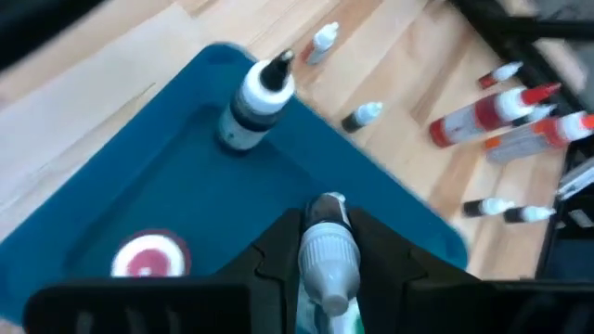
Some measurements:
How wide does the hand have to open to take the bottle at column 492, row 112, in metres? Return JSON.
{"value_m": 0.033}

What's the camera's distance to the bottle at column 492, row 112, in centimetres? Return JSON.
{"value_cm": 28.8}

